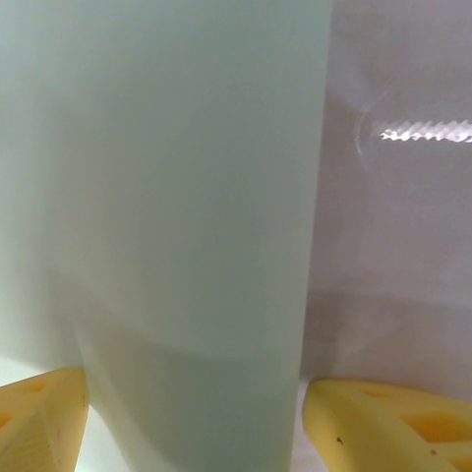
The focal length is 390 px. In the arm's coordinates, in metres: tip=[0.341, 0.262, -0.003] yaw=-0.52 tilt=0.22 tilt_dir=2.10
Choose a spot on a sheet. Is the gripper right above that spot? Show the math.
Sheet: at (125, 177)
Where the gripper would land: (206, 386)
Offset right in the image: about -0.012 m
Offset up in the image: about 0.052 m
Image right, in the arm's axes = (cos(yaw), sin(yaw)) = (cos(-0.52), sin(-0.52)) = (0.868, -0.497)
Image up, in the arm's axes = (-sin(yaw), cos(yaw)) = (0.497, 0.868)
Move = offset right * image right + offset up * image up = -0.012 * (0.868, -0.497) + 0.052 * (0.497, 0.868) = (0.015, 0.051) m
Target = tip + move = (0.341, 0.262) + (0.015, 0.051) = (0.356, 0.313) m
Distance to move = sqrt(0.015^2 + 0.051^2) = 0.053 m
Lined up (within 0.02 m)? 0.053 >= 0.02, so no
